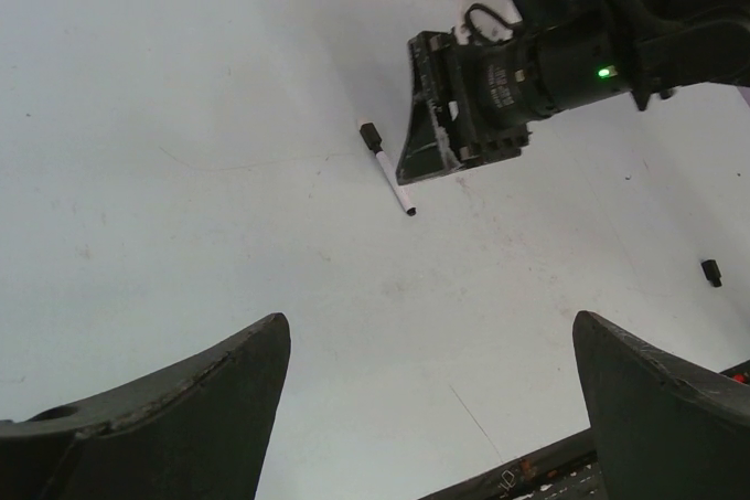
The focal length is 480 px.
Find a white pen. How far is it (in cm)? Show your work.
Position in the image: (366, 127)
Opposite edges: (363, 120), (411, 216)
Apparent span = sqrt((411 - 363)^2 + (216 - 120)^2) = 107 px
True span: about 10.9 cm
Depth = focal length * true span / apparent span = 480 * 10.9 / 107 = 48.9 cm
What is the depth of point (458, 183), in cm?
49.2
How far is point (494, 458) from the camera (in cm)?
38.5
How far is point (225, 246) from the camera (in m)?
0.378
